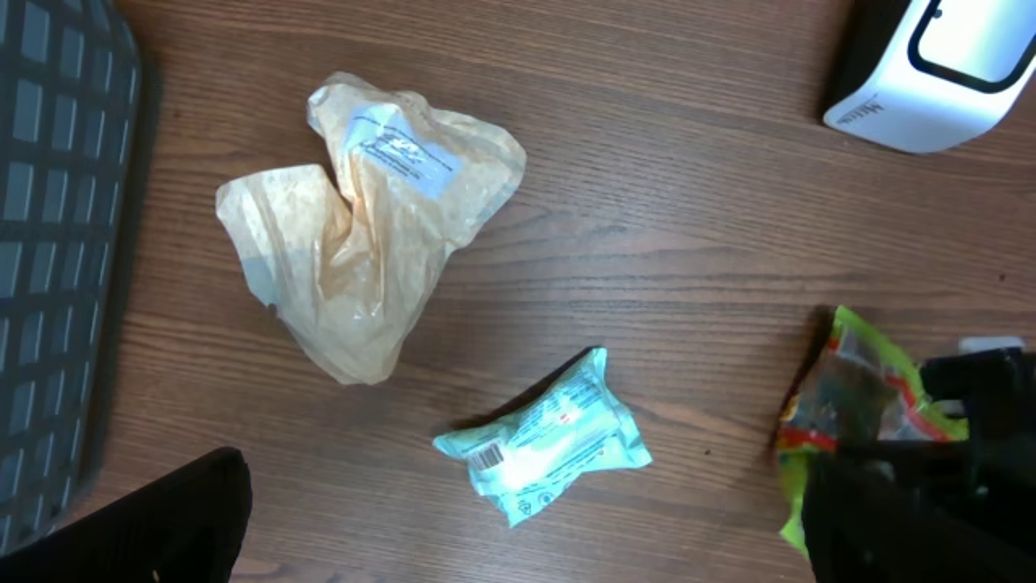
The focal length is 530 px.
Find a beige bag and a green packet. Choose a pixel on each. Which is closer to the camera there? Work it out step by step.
Beige bag: at (343, 258), depth ≈ 30.6 cm
Green packet: at (570, 436), depth ≈ 34.0 cm
Comparison: 30.6 < 34.0
Answer: beige bag
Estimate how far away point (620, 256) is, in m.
0.376
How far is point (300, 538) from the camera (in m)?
0.377
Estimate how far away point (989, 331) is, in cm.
39.8
